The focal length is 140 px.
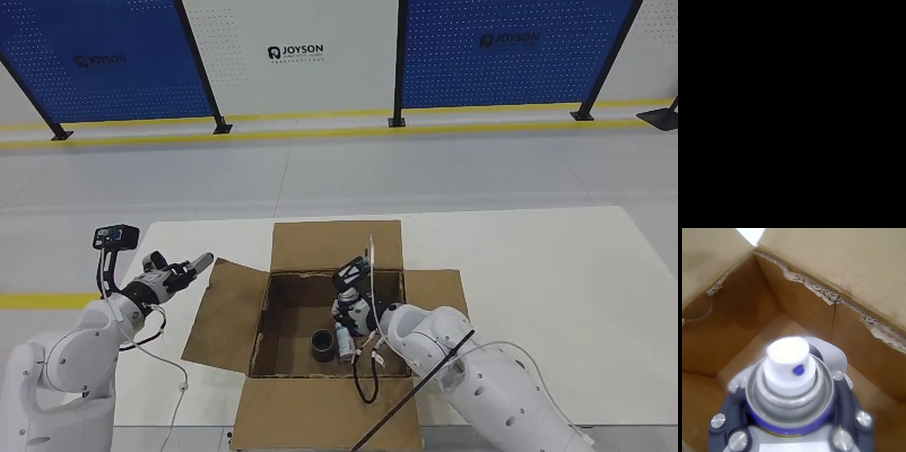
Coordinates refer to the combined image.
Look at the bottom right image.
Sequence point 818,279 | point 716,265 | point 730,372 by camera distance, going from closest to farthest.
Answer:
1. point 818,279
2. point 716,265
3. point 730,372

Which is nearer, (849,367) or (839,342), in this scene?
(839,342)

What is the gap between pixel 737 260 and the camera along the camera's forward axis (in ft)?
0.646

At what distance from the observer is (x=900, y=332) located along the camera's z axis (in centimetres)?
11.3

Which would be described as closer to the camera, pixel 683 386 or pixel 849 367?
pixel 683 386

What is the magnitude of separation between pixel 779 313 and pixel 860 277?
0.224m

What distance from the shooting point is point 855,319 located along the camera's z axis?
14.3cm

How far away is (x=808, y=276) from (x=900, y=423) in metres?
0.213

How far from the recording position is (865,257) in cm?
13.0

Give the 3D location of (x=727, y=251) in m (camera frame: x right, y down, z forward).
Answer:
(-0.094, -0.124, 0.195)

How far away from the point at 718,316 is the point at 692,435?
0.167 metres

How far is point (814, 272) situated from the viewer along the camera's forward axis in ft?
0.497

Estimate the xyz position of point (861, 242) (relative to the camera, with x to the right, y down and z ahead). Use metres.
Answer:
(0.065, -0.093, 0.133)

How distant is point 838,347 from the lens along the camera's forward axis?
23.7 centimetres

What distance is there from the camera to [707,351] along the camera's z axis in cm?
24.8

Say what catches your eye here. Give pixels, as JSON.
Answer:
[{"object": "white nozzle", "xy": [789, 366]}, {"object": "box floor", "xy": [774, 337]}]

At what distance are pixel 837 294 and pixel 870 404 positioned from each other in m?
0.201

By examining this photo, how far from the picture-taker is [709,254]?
19.1 centimetres
